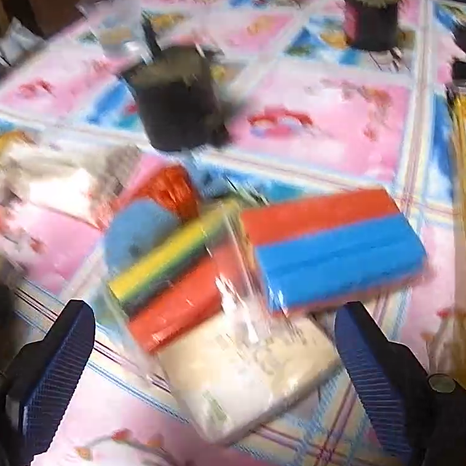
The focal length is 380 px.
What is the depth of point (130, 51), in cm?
42.3
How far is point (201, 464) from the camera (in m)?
0.129
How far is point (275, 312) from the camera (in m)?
0.145
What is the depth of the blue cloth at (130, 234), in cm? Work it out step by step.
True size ≈ 4.0 cm
Opposite edges: (104, 255), (164, 208)
Apparent size = √((164 - 104)² + (255 - 208)²) = 76 px
Distance from the camera = focal length · true size / apparent size = 380 · 4.0 / 76 = 20.0 cm
